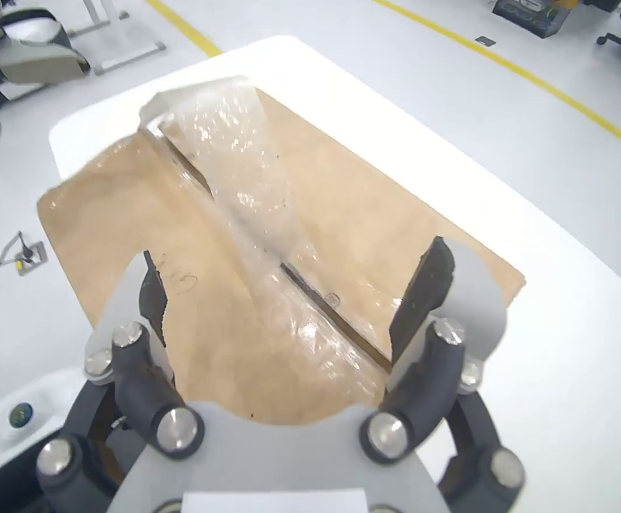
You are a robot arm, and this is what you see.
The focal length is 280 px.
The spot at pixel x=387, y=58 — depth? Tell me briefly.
1.662 meters, roughly.
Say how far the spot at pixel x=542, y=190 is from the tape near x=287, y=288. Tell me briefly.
Best guess: 1.558 meters.
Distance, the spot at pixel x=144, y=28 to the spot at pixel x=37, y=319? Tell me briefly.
~2.076 meters
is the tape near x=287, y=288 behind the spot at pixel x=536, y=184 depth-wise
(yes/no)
no
